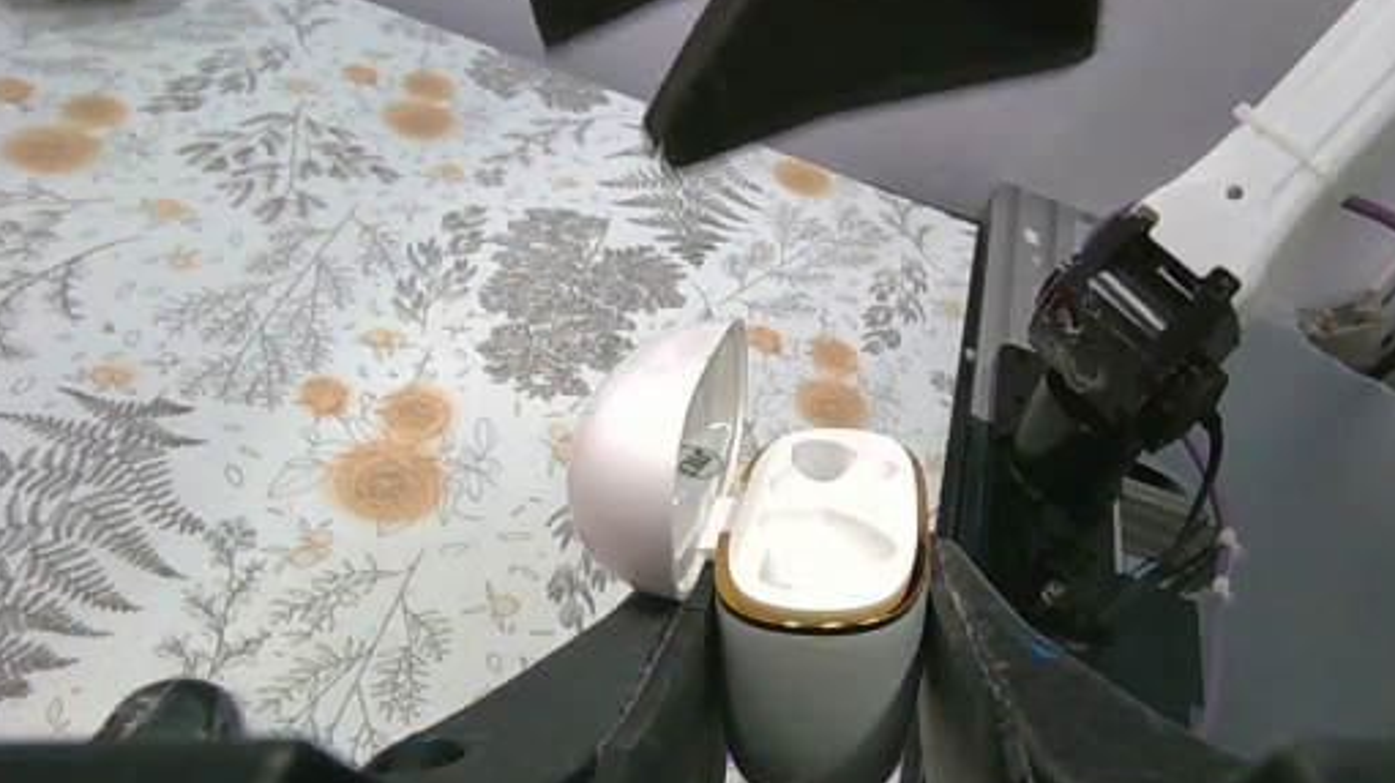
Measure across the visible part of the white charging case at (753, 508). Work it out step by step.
True size ≈ 5.0 cm
Edges: (642, 347), (905, 726)
Size in pixels = sqrt((905 - 642)^2 + (726 - 347)^2) = 461 px
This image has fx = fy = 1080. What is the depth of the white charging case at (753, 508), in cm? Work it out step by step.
Distance from the camera = focal length * true size / size in pixels = 1080 * 5.0 / 461 = 11.7 cm
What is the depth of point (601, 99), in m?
0.707
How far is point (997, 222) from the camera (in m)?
0.748
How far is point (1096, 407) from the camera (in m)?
0.483
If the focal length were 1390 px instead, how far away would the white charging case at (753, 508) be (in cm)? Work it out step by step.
Distance from the camera = focal length * true size / size in pixels = 1390 * 5.0 / 461 = 15.1 cm
